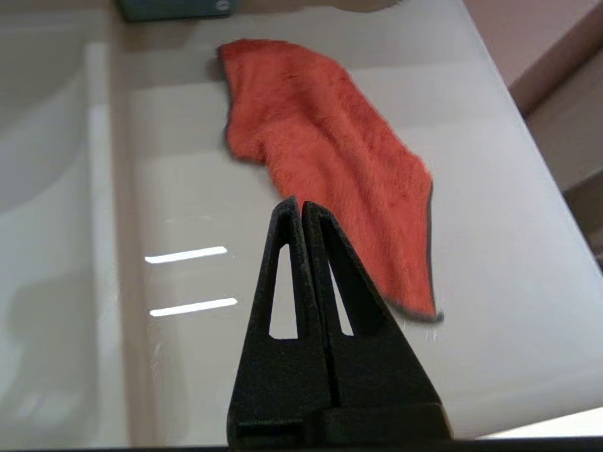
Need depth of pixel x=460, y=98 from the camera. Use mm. around 390 millimetres
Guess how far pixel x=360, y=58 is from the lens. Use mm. around 394 millimetres
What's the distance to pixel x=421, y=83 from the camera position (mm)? around 391 millimetres
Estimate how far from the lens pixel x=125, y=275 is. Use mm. around 259 millimetres
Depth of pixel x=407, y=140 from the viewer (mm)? around 365 millimetres
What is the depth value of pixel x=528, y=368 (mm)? around 302 millimetres
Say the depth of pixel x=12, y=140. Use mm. around 343 millimetres
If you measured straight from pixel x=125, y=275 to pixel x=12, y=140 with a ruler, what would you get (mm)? around 198 millimetres
